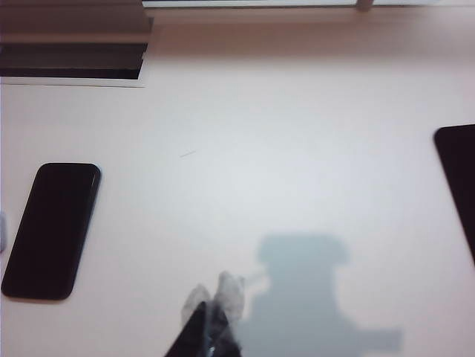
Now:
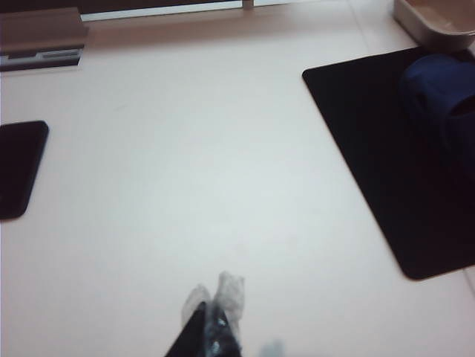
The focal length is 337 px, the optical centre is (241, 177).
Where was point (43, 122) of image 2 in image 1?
[94, 166]
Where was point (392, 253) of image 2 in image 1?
out of view
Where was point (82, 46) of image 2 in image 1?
[145, 46]
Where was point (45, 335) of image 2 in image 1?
out of view
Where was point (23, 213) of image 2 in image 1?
[70, 294]
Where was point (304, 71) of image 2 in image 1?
[437, 131]
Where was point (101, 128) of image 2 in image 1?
[162, 181]
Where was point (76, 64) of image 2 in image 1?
[135, 77]
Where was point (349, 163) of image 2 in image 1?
out of view
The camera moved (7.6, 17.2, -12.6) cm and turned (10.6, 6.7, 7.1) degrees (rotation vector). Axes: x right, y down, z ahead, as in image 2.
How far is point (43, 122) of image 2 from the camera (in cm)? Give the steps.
Same point in image 1: (94, 166)
Lens distortion: small
Without the rotation = (94, 166) rotated by (-10.6, -6.7, -7.1) degrees = (45, 252)
Parallax in y = 252 - 122 = 130 px
Pixels from centre = 252 - 177 = 75 px
Depth = (focal length * move down - pixels from centre * move ahead) / parallax = (337 * 17.2 - 75 * (-12.6)) / 130 = (5796.4 - (-945)) / 130 = 6741.4 / 130 = 51.9 cm
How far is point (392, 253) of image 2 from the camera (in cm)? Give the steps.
Same point in image 1: out of view, so can't triangulate
Estimated depth: about 38.9 cm
